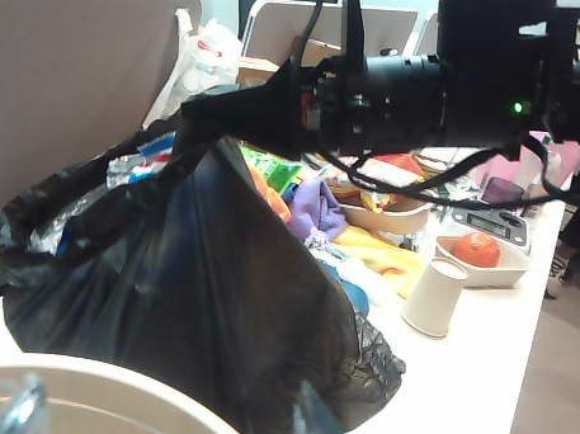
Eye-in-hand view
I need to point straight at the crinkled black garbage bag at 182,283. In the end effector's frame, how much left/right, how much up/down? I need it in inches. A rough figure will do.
Left: 1 in, down: 7 in.
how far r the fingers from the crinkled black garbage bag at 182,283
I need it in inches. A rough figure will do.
12 in.
